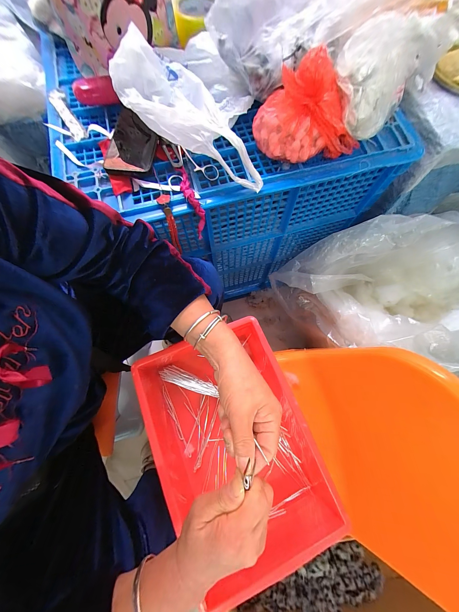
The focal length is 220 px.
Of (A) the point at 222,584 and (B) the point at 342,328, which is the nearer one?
(A) the point at 222,584

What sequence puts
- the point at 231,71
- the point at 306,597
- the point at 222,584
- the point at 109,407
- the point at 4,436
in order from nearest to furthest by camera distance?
the point at 4,436 → the point at 222,584 → the point at 231,71 → the point at 109,407 → the point at 306,597

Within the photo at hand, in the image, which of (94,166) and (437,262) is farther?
(437,262)

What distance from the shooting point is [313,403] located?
1.472 feet

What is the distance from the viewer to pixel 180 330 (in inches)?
12.17

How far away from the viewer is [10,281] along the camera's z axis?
0.684 ft

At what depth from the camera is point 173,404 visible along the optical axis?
445 millimetres

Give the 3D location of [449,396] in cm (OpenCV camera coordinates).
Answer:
(24.6, 10.1, 24.6)

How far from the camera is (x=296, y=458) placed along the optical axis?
43.1cm

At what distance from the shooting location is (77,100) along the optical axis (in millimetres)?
428

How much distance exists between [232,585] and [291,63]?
77.8 cm

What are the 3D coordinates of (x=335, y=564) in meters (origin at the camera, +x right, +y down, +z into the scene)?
(0.274, 0.668, 0.570)

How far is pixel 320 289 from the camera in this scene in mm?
512

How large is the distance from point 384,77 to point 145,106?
0.366 meters

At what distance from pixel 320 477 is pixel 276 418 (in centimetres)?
27.9

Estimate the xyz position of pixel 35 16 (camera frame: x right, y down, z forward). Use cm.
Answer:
(-38.4, -57.3, 43.6)

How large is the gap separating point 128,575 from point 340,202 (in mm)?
681

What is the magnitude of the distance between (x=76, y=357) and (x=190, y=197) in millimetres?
297

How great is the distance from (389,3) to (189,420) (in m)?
0.715

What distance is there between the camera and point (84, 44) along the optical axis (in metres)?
0.395

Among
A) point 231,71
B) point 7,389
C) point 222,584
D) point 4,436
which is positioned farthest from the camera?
point 231,71

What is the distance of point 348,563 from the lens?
58.0 centimetres
